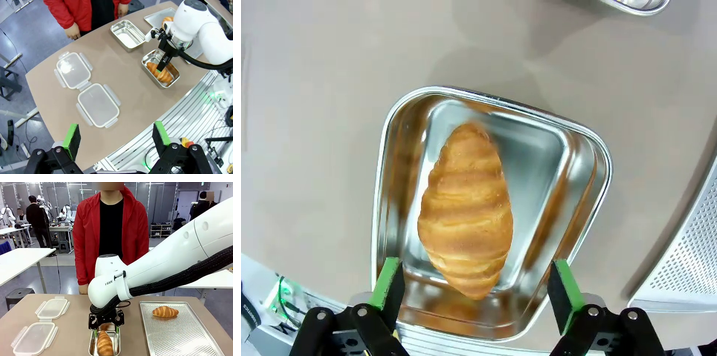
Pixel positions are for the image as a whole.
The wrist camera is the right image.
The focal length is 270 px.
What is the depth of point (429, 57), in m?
0.166
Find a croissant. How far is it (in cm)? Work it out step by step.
Pixel: (466, 208)
Edge pixels: (422, 200), (512, 218)
Size in pixels = √((512 − 422)² + (218 − 200)²) = 92 px
Real size ≈ 6.3 cm
Depth = focal length × real size / size in pixels = 270 × 6.3 / 92 = 18.5 cm
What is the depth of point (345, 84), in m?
0.174
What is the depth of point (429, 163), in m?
0.195
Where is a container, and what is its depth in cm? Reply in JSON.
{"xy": [588, 167], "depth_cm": 15.8}
